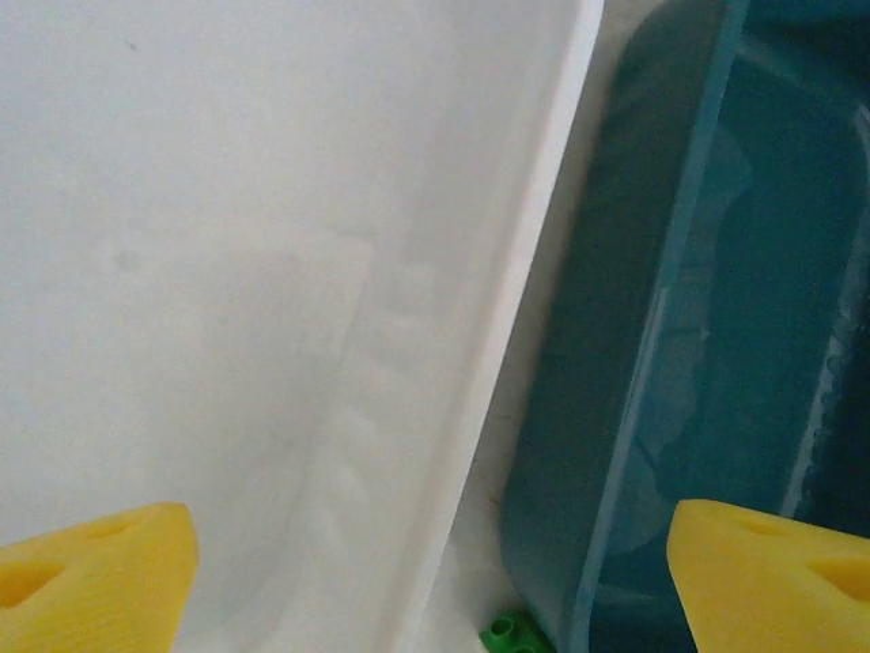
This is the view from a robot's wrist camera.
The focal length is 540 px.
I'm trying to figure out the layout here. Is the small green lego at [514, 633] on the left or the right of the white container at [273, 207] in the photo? right
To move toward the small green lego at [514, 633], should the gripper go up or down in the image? down
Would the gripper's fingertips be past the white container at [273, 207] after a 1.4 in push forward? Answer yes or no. no
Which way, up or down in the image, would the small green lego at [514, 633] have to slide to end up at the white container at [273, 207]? up
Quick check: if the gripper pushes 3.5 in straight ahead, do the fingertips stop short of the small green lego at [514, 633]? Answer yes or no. no
